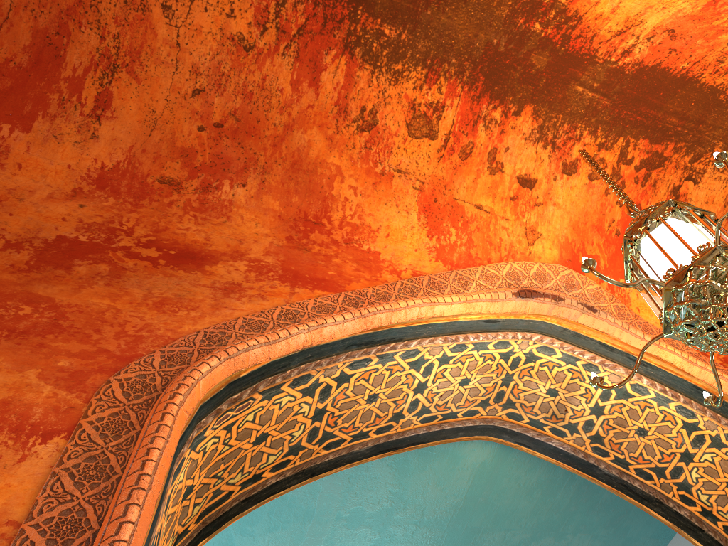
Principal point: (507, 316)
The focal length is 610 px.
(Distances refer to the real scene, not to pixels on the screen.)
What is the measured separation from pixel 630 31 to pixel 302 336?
8.51 feet

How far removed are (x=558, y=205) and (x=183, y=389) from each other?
9.16 feet

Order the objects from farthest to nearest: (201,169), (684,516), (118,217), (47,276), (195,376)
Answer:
(684,516) → (201,169) → (118,217) → (47,276) → (195,376)

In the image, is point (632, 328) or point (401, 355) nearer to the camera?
point (401, 355)

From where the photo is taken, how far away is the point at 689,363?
3949mm

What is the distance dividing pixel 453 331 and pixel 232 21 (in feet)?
7.12

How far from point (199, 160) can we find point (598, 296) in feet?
8.40

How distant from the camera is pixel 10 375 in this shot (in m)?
2.06

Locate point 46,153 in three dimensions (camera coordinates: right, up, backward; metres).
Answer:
(-2.36, 0.82, -3.06)

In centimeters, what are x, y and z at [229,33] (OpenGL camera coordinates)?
(-162, 160, -344)

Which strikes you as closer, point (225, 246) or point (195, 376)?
point (195, 376)

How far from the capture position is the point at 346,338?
3040mm

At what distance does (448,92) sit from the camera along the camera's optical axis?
153 inches

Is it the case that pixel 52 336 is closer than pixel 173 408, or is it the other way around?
pixel 173 408

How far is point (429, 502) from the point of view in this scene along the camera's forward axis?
4800 millimetres

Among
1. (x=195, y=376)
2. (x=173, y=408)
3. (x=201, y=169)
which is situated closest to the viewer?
(x=173, y=408)

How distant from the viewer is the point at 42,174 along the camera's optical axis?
301 cm

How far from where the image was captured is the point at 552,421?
436 cm

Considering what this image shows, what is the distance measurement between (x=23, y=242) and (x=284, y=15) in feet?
5.92

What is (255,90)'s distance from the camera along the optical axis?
3548 mm

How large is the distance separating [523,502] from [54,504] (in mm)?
3755

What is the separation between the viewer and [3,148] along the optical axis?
298cm

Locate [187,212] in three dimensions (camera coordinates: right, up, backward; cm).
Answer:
(-173, 56, -324)
